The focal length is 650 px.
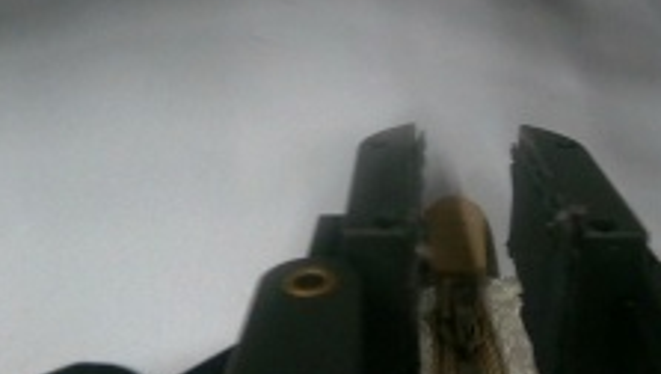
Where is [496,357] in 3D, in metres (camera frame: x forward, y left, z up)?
(0.086, -0.023, -0.023)

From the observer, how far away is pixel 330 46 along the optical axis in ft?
0.42

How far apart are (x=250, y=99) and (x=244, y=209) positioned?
0.02m

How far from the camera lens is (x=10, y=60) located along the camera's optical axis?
13.8cm

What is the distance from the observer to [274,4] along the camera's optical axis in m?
0.14

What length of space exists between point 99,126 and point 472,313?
0.266 ft

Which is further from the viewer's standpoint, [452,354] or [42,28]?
[42,28]

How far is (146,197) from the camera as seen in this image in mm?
122

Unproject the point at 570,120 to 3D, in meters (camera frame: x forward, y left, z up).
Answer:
(0.116, -0.045, 0.012)

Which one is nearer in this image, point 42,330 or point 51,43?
point 42,330

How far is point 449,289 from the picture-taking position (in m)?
0.09

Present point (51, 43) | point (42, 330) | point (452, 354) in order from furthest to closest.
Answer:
point (51, 43) > point (42, 330) > point (452, 354)

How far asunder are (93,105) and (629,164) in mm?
103

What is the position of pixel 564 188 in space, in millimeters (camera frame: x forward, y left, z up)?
(74, -28, 0)

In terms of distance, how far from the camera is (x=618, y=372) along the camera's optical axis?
0.07 metres

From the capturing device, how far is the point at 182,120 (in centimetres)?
12.7

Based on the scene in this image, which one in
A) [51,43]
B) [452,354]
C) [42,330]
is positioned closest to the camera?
[452,354]

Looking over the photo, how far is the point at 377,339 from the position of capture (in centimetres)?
7.1

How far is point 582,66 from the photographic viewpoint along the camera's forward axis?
120mm

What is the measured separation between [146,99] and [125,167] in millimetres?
15

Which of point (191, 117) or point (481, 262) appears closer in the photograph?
point (481, 262)

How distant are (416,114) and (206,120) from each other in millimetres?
40
